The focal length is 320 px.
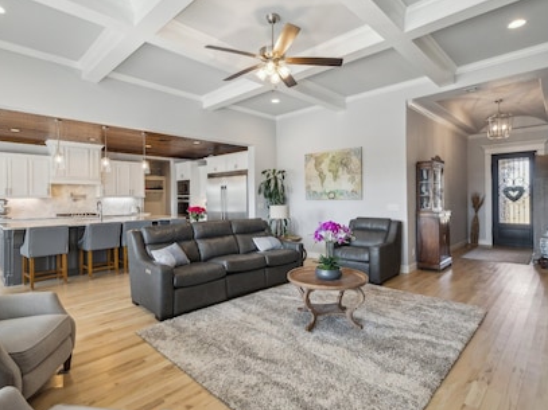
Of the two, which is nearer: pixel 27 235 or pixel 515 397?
pixel 515 397

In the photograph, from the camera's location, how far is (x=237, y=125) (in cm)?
636

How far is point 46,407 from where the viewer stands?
2.02 metres

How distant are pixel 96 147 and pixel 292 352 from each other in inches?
245

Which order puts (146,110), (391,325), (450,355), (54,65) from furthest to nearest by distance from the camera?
(146,110) → (54,65) → (391,325) → (450,355)

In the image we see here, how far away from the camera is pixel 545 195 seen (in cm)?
585

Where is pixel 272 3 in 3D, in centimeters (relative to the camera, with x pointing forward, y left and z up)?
(299, 1, 194)

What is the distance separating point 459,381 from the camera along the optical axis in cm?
227

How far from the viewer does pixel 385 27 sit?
3.06 meters

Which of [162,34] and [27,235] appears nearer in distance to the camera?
[162,34]

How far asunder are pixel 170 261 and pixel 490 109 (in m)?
6.58

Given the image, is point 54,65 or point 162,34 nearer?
point 162,34

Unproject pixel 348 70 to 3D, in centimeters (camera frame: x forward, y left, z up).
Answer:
(458, -107, 196)

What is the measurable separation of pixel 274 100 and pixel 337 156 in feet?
5.24

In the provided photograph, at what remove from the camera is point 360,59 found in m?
4.24

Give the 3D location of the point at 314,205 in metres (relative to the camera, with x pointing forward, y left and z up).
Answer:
(6.51, -0.82, 0.01)

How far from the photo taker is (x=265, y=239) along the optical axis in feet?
15.5

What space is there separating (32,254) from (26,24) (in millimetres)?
2905

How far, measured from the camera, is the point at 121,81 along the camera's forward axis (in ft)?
15.3

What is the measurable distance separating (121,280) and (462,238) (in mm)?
7496

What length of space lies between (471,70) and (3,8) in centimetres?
557

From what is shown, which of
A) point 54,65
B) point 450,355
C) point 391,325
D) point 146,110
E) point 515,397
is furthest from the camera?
point 146,110

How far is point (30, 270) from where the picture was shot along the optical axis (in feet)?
14.6
